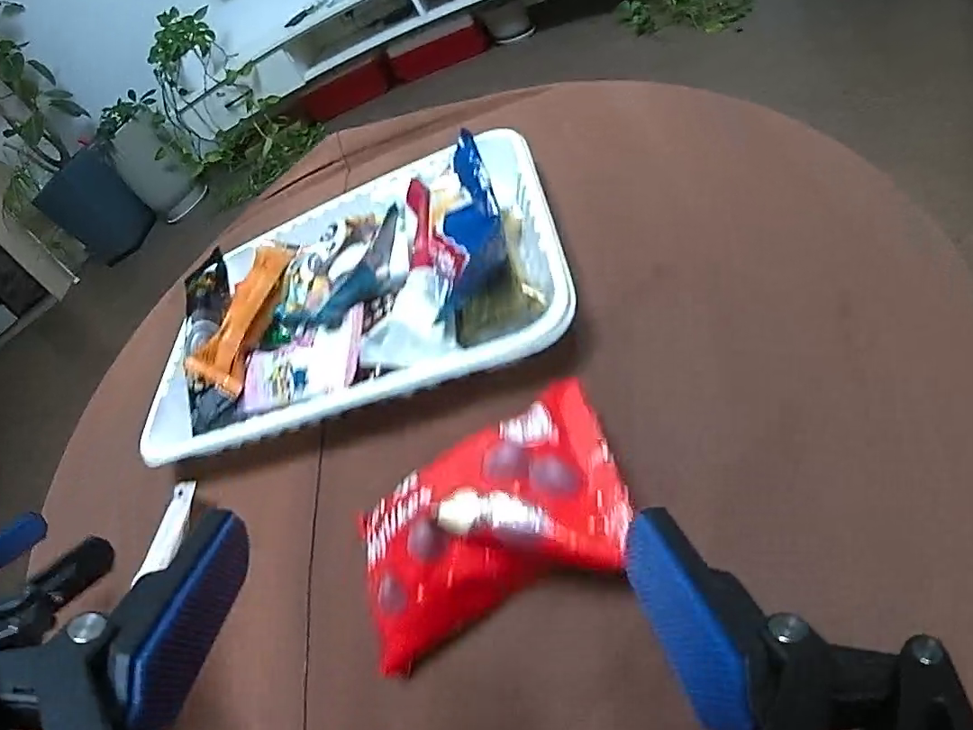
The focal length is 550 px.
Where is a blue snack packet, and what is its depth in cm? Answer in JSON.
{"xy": [476, 223], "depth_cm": 23.1}
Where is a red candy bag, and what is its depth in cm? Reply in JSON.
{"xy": [531, 492], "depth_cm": 16.4}
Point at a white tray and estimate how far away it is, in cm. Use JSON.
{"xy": [170, 440], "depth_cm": 30.2}
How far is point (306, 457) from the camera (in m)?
0.274
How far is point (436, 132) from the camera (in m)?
0.432
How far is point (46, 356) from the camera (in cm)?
197.6
